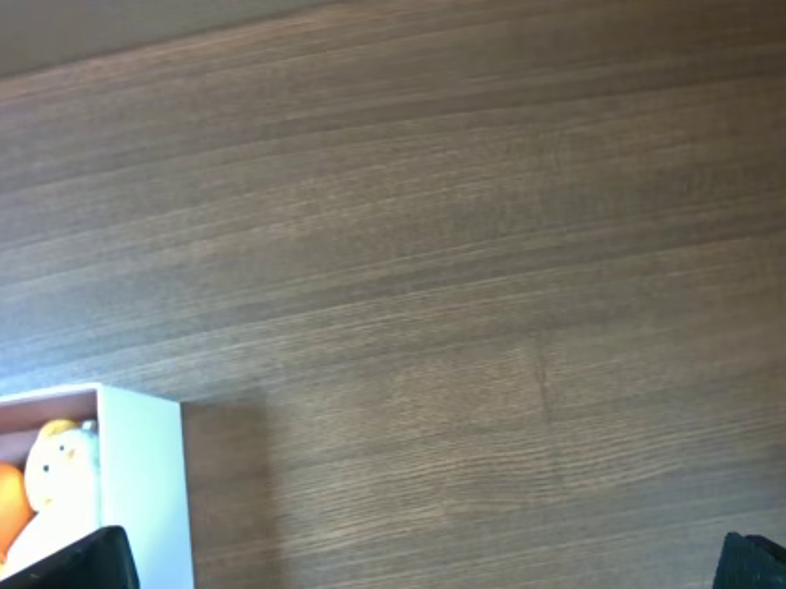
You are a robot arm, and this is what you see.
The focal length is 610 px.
Quick one: fingertip distance to the plush duck located at 64,453?
About 0.340 metres.

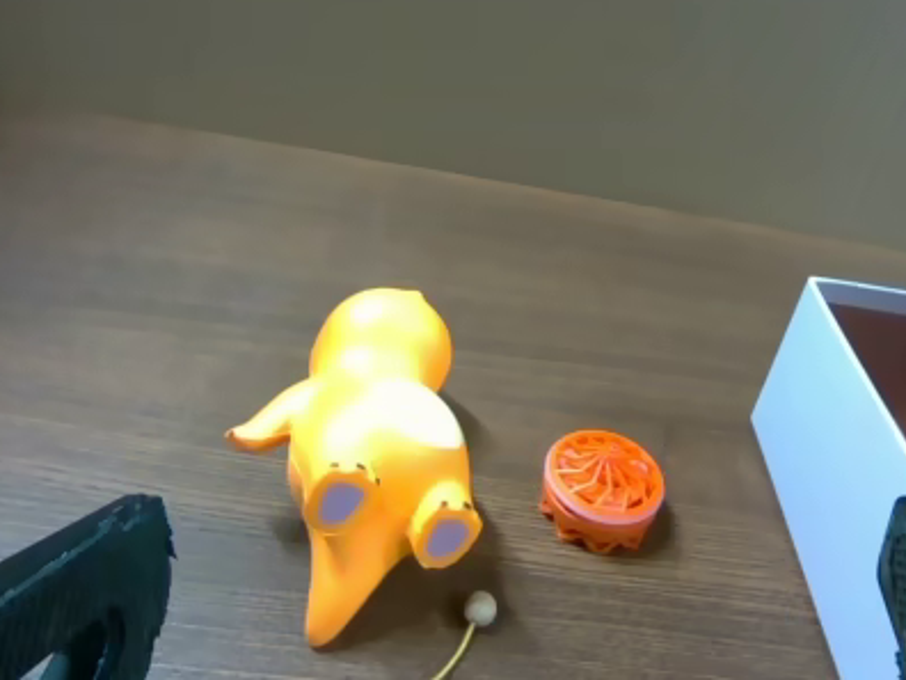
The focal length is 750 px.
Quick one: fingertip distance to the small orange ridged disc?
About 0.220 metres.

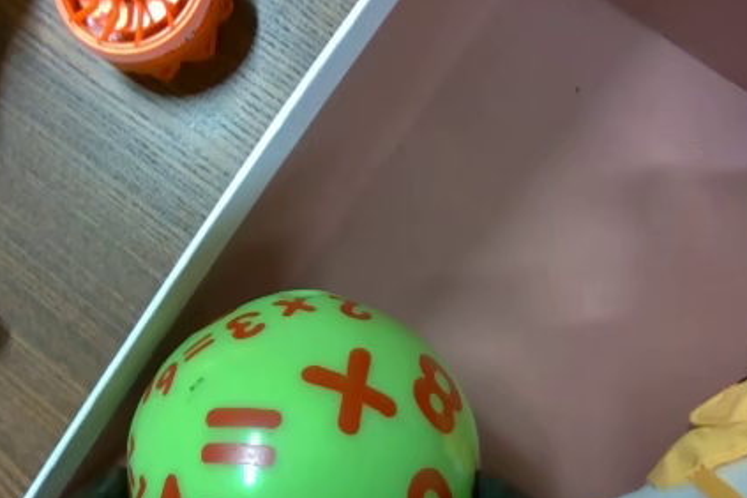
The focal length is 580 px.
Quick one: fingertip distance to the green ball?
About 0.023 metres.

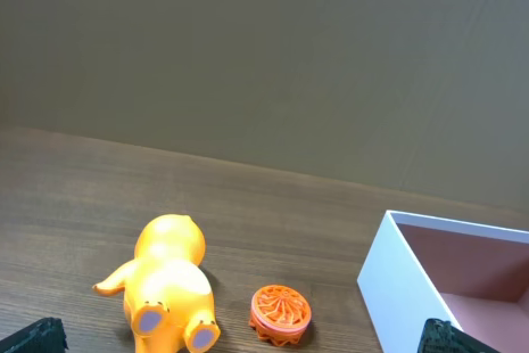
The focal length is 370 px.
Quick one: fingertip distance to the toy located at 160,279?
About 0.167 metres.

